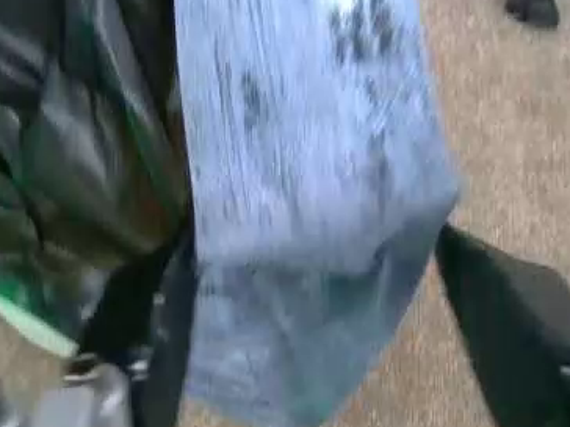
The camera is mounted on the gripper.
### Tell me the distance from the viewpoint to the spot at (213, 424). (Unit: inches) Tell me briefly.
About 13.4 in from the camera.

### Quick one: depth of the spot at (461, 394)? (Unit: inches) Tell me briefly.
14.4 in or so.

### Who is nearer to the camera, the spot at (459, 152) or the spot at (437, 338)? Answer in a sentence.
The spot at (437, 338) is closer.

